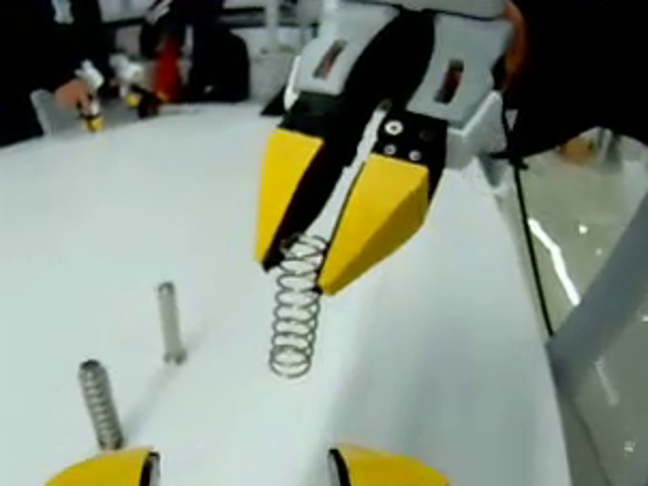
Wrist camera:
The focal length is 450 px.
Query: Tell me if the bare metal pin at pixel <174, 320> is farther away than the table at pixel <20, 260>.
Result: nope
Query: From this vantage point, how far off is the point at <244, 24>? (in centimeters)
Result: 224.3
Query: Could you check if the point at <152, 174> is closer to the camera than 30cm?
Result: nope
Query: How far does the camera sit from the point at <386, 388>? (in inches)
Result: 11.1
